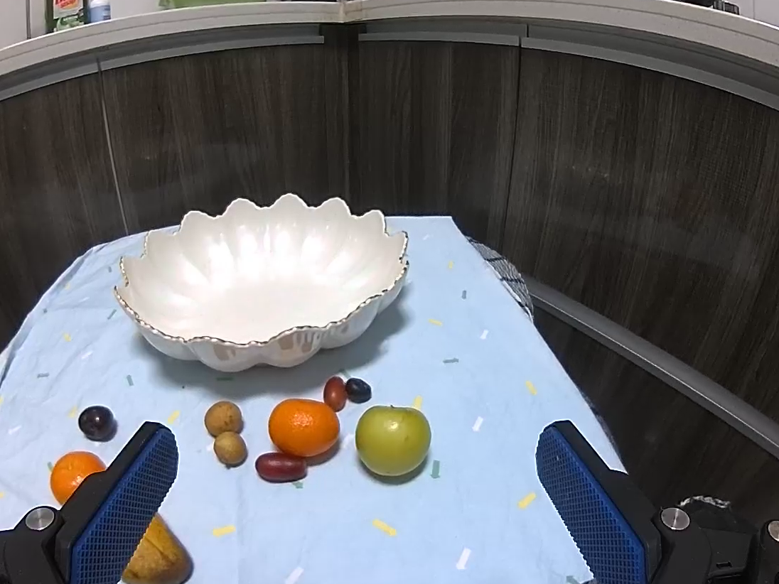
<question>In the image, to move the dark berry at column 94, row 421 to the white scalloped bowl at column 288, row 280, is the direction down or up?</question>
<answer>up</answer>
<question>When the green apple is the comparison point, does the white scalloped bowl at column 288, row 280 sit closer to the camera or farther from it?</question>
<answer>farther</answer>
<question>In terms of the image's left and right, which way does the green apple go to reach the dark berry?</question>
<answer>left</answer>
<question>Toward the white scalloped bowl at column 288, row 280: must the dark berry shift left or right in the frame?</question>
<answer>right</answer>
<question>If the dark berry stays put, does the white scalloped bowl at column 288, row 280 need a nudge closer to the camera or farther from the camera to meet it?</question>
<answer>closer</answer>
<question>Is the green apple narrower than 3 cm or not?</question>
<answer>nope</answer>
